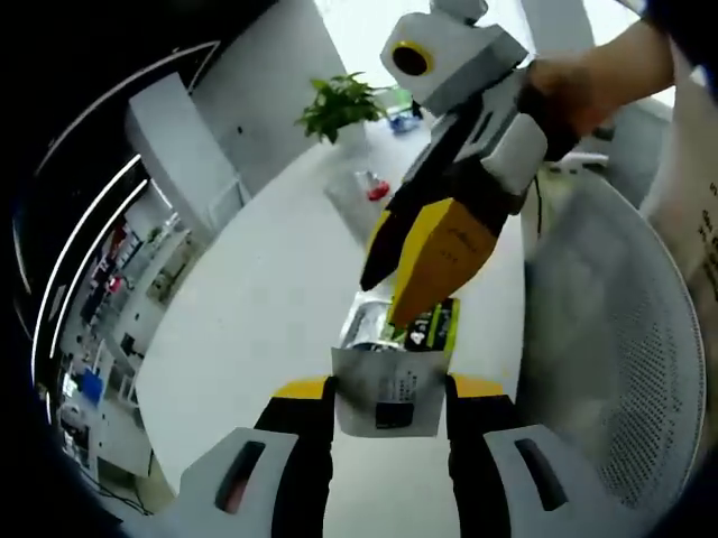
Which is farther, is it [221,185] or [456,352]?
[221,185]

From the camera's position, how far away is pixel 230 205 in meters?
1.081

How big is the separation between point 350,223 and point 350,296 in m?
0.145

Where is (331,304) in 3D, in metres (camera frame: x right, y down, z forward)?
(-0.084, 0.048, 0.386)

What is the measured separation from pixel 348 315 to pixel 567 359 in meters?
0.307

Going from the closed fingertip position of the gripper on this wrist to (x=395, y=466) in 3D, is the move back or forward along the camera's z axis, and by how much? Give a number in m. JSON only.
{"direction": "forward", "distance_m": 0.073}

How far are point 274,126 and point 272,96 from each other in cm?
38.0

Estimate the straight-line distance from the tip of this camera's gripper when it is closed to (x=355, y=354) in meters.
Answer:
0.014

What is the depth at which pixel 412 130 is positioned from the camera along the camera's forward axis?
885 mm

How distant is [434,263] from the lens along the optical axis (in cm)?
7.8

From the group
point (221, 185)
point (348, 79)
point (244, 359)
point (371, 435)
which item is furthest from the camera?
point (221, 185)

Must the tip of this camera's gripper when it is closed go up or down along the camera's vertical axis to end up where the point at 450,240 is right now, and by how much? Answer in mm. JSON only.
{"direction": "up", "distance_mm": 62}

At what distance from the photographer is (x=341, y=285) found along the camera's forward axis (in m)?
0.408

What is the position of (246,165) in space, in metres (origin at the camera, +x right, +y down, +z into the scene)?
(-1.861, -1.509, 2.613)

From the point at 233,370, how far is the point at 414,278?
17.68 inches

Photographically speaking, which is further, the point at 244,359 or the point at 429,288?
the point at 244,359

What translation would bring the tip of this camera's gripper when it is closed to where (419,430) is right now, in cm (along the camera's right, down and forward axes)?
(2.3, 3.7, -1.2)

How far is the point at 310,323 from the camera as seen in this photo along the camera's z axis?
376mm

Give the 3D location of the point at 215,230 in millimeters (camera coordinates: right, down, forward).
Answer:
(-825, -224, 955)

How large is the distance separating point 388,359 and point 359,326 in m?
0.219

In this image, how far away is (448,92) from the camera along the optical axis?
107 millimetres

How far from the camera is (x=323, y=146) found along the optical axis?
4.174 ft

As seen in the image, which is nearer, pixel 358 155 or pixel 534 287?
pixel 534 287

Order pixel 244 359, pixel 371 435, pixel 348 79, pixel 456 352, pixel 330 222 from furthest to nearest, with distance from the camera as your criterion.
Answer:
pixel 348 79 → pixel 330 222 → pixel 244 359 → pixel 456 352 → pixel 371 435

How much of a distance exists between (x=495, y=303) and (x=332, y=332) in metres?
0.237

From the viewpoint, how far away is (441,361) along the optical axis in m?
0.121

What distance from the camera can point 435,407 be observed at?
11.3 centimetres
